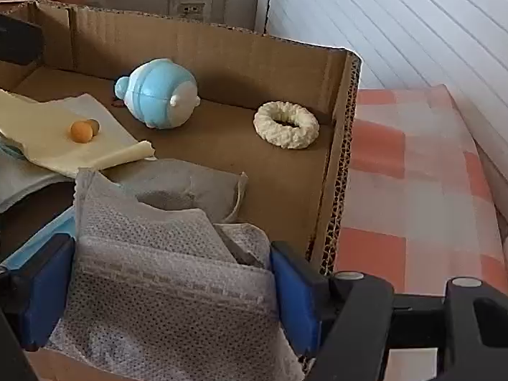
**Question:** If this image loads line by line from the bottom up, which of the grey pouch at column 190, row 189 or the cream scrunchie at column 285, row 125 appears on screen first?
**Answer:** the grey pouch

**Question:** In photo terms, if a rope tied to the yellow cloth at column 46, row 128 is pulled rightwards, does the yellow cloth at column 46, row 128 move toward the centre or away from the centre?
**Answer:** toward the centre

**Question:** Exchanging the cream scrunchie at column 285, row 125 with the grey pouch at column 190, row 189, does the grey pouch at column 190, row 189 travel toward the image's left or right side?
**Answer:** right

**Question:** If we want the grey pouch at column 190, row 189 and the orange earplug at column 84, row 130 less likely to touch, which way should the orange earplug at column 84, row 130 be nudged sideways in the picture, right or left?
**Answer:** left

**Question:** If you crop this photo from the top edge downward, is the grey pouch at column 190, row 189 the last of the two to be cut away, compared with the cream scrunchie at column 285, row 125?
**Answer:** yes

